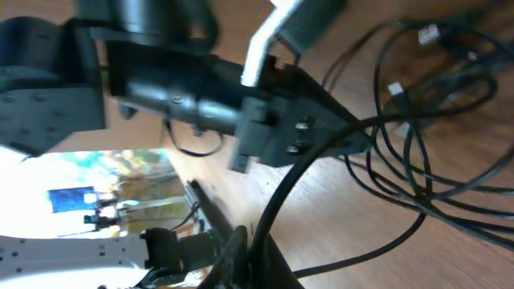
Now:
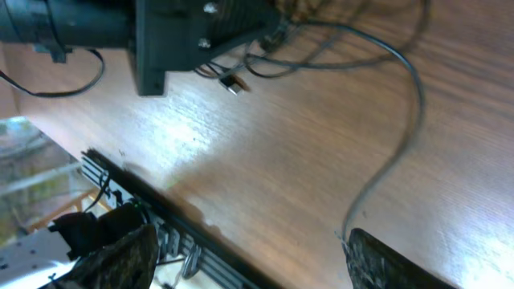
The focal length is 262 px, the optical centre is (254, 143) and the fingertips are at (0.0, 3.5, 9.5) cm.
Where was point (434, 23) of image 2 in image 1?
out of view
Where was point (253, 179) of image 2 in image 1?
[313, 234]
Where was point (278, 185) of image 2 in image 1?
[338, 246]
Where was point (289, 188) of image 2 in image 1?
[349, 253]
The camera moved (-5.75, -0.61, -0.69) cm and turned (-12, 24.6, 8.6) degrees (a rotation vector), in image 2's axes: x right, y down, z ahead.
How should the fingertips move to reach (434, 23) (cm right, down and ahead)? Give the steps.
In image 1: out of view, so can't triangulate
Estimated depth ≈ 20.2 cm
Right of the camera ≈ 14.0 cm
Down from the camera ≈ -9.4 cm
Offset = (right, down, depth) - fingertips = (14.0, -9.4, 20.2) - (0.0, 3.5, 9.5) = (14.0, -12.9, 10.7) cm
Is that point where the fingertips would close? no
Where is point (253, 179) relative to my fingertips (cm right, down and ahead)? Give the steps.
In image 1: (313, 234)
Lens distortion: small
Without the rotation = (313, 234) rotated by (12, -24.6, -8.6) degrees = (207, 174)
Disparity in x = 207 - 253 = -46 px
Pixels from centre = 207 - 254 = -47 px
Depth = (focal length * move right - pixels from centre * move ahead) / disparity = (262 * (-5.75) - (-47) * (-0.69)) / (-46) = (-1506.5 - 32.43) / (-46) = -1538.93 / (-46) = 33.5 cm
Right of the camera = (x - centre x) * depth / focal length = (253 - 254) * 33.5 / 262 = -0.1 cm
Down from the camera = (y - centre y) * depth / focal length = (179 - 143) * 33.5 / 262 = 4.6 cm
Offset = (right, down, depth) - fingertips = (-0.1, 4.6, 33.5) - (0.0, 3.5, 9.5) = (-0.1, 1.1, 24.0) cm
Is that point where the fingertips would close? no
